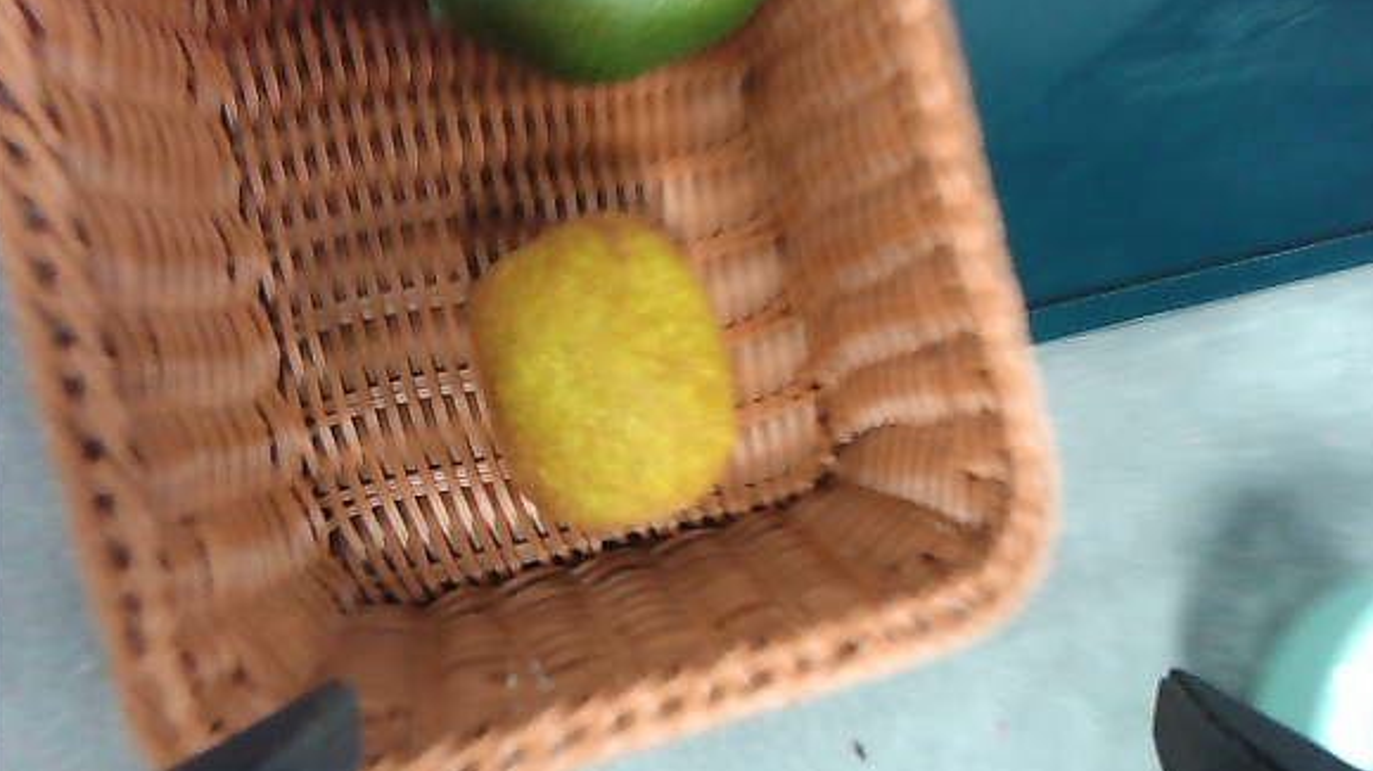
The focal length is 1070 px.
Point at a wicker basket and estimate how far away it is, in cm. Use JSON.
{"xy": [935, 385], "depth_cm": 25.3}
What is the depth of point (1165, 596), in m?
0.323
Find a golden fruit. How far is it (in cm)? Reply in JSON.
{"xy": [605, 373], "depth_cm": 22.7}
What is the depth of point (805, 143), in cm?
27.0
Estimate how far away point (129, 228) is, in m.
0.215
